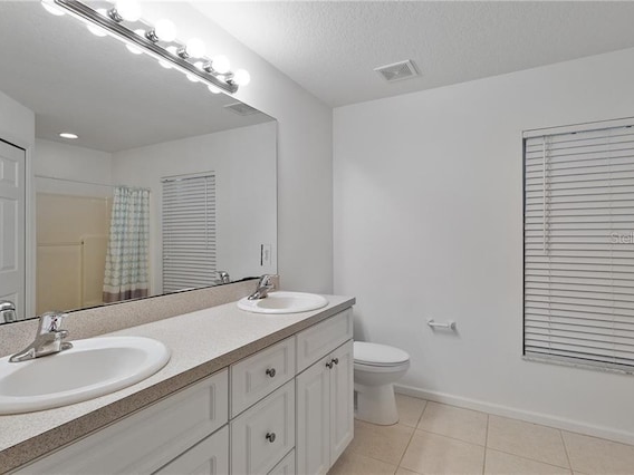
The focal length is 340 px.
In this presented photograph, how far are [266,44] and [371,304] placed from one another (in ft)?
6.52

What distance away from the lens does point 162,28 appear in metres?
1.42

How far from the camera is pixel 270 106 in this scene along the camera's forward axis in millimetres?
2203

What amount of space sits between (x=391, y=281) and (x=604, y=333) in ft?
4.41

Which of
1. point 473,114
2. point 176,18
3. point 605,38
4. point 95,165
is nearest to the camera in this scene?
point 95,165

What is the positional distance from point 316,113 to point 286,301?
1.55m

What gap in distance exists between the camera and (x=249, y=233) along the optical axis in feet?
6.67

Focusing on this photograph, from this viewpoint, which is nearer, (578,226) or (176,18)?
(176,18)

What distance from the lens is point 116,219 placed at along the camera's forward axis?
1383mm

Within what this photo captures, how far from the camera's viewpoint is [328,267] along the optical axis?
114 inches

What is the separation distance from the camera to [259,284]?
1.95 metres

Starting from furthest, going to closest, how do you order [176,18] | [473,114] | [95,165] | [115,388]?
[473,114]
[176,18]
[95,165]
[115,388]

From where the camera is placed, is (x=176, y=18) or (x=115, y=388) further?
(x=176, y=18)

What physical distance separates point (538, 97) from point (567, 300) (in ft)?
4.35

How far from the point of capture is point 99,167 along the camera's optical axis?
4.34 ft

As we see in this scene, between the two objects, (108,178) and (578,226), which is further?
(578,226)

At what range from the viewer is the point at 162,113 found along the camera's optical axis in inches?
62.3

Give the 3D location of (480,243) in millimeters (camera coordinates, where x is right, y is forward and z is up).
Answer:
(1146, 2406, -43)

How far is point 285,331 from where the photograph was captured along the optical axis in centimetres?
135

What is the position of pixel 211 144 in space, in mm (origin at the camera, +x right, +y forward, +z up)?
(-548, 1800, 485)

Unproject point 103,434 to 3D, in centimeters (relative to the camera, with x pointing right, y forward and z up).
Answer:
(-46, 74, -42)

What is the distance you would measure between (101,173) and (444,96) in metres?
2.27

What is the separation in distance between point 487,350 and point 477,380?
9.1 inches
